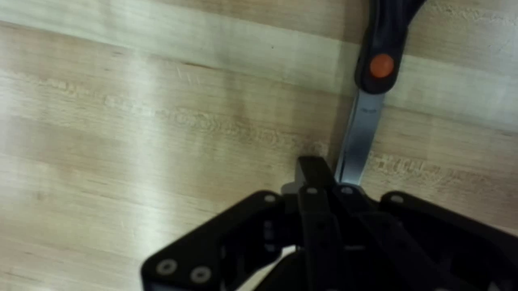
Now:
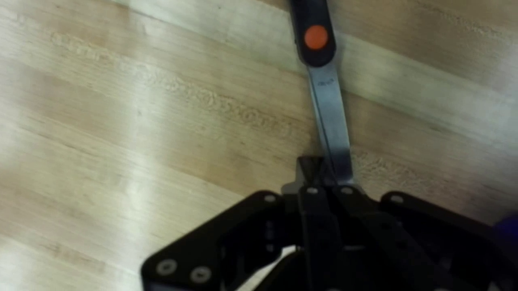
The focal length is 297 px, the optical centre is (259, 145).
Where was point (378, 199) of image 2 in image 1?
on the gripper
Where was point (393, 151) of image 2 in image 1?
[460, 159]
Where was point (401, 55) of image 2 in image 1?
[459, 66]
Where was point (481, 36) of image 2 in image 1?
out of view
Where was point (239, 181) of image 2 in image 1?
hidden
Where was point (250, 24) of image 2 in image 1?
[304, 58]
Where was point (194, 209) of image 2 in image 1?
hidden
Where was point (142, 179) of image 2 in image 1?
hidden
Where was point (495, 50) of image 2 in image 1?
out of view
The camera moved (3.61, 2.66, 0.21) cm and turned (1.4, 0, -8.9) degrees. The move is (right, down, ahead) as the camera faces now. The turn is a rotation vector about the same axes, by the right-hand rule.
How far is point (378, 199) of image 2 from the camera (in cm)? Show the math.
Same point in image 1: it moves with the camera, so can't triangulate
Depth ≈ 17.3 cm
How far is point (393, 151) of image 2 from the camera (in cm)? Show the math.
Same point in image 1: (460, 159)
Lens distortion: small
With the camera's turn undone = (460, 159) rotated by (-1.4, 0, 8.9) degrees = (455, 197)
Shift in x = 455 - 393 = 62 px
Pixels from centre = 455 - 259 = 196 px
Depth = (focal length * move right - pixels from centre * move ahead) / shift = (297 * 3.61 - 196 * 0.21) / 62 = (1072.17 - 41.16) / 62 = 1031.01 / 62 = 16.6 cm
